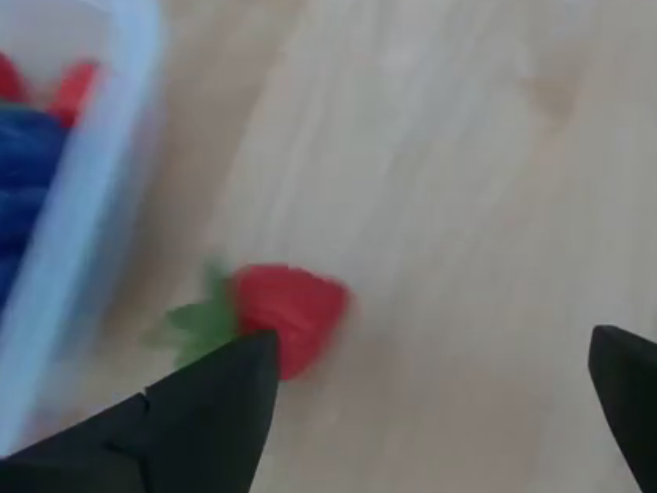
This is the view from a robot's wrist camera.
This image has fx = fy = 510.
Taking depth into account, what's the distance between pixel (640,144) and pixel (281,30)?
12.0 cm

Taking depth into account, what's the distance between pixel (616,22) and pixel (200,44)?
13.6 cm

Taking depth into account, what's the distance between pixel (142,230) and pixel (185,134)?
3.2 cm

